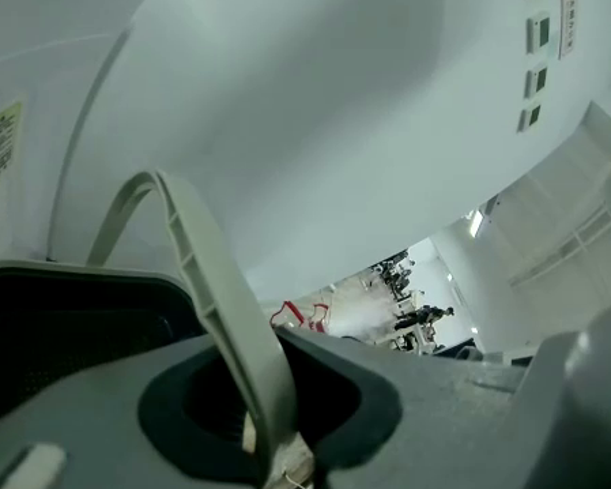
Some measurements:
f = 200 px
Query: nearer the camera? the spot at pixel (346, 202) or the thin grey bail handle near (210, 284)
Result: The thin grey bail handle near (210, 284)
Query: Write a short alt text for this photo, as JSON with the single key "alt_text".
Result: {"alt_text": "Tilted close-up view of a curved pale grey strip against a white wall, with a cluttered room in the background"}
Query: What's the range from the camera to the spot at pixel (308, 139) (centimetres)?
Result: Approx. 33.1 centimeters
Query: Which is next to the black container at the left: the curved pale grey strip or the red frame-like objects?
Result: The curved pale grey strip
Query: What's the camera depth reading for the spot at pixel (178, 46) (centimetres)?
Result: Approx. 15.2 centimeters
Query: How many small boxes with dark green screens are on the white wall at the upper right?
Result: There are three small boxes with dark green screens.
Query: Give me the depth of the spot at pixel (252, 342). (Unit: centimetres)
Result: Approx. 7.9 centimeters
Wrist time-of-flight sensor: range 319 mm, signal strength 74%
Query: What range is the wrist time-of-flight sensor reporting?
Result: The sensor is reporting a range of 319 mm.
